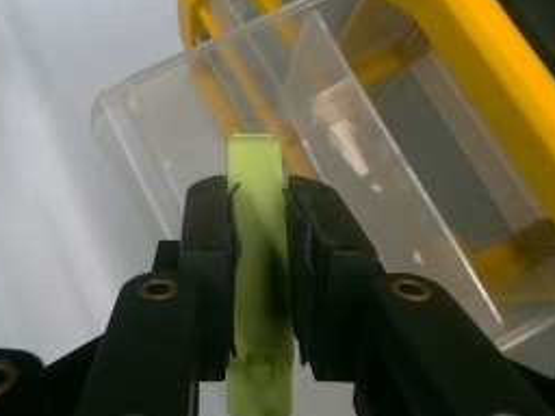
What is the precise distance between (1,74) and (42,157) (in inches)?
3.68

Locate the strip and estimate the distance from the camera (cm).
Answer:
(261, 271), 9.5 cm

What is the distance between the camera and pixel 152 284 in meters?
0.071

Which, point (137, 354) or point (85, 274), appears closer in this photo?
point (137, 354)

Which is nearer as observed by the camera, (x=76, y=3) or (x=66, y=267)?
(x=66, y=267)

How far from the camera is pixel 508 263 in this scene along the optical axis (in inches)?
8.85

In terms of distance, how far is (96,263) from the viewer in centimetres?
40.3

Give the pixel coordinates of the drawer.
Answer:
(152, 146)

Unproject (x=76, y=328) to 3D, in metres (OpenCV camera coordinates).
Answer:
(-0.174, 0.104, 0.390)

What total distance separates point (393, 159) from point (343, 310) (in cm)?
8.1

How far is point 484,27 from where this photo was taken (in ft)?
0.433

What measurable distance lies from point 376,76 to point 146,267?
0.261 m

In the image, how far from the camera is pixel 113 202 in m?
0.416

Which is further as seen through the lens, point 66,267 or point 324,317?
point 66,267

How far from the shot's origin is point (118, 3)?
454mm

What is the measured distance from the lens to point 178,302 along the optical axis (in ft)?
0.223

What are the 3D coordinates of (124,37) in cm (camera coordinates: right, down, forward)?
(-15.1, -16.8, 44.8)

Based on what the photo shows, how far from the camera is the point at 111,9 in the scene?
0.451 metres

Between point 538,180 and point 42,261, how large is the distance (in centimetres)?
38.4
